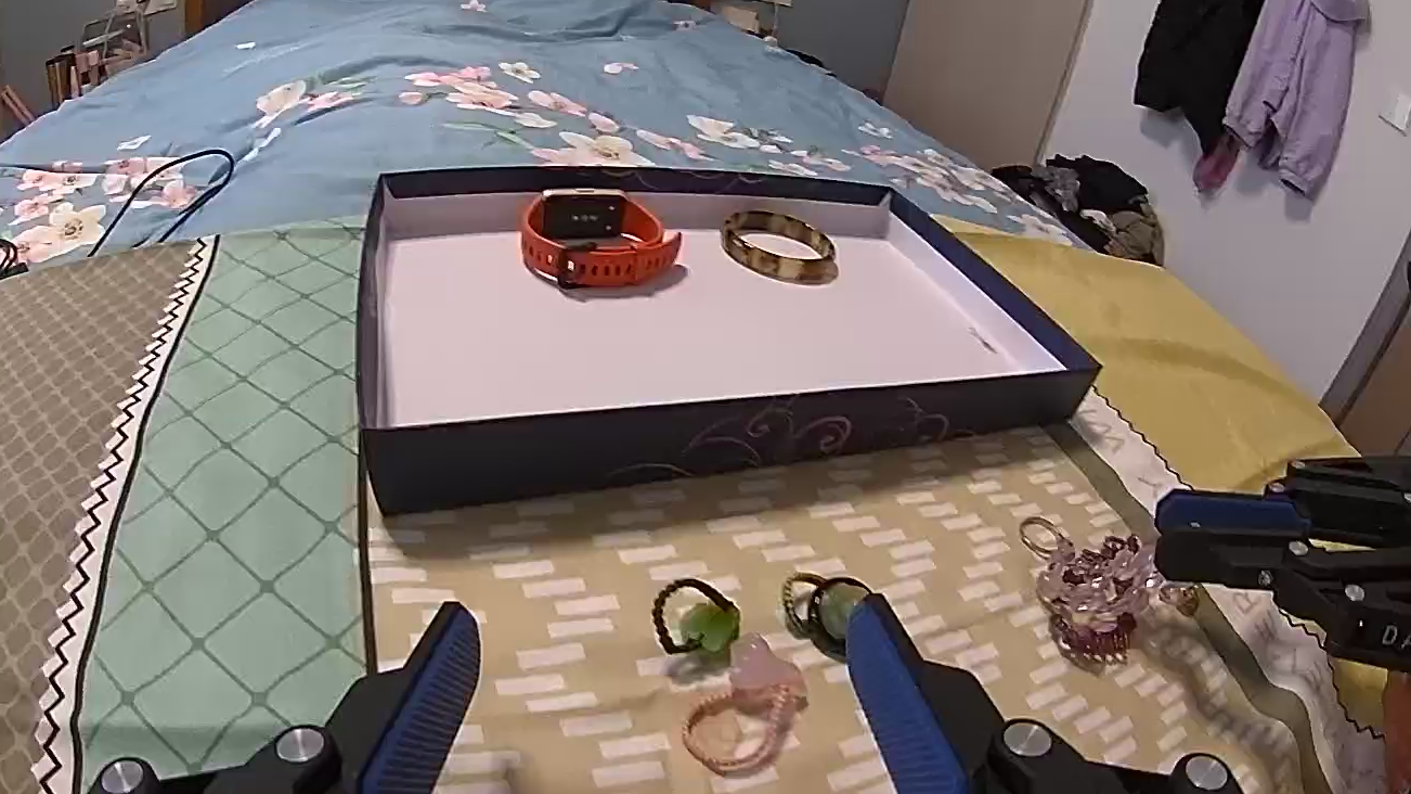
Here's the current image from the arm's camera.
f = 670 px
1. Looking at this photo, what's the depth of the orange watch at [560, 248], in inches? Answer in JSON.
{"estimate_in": 10.5}
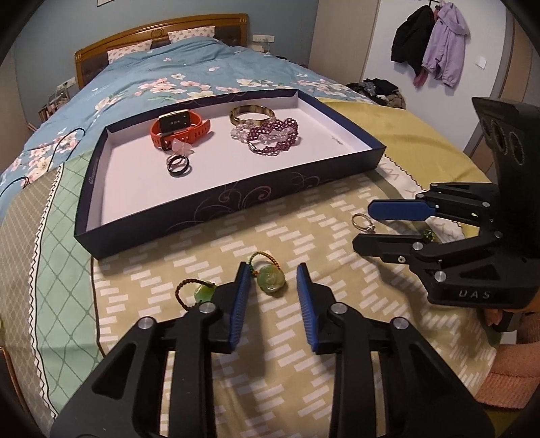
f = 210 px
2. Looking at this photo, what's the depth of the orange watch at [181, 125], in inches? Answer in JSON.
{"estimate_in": 8.9}
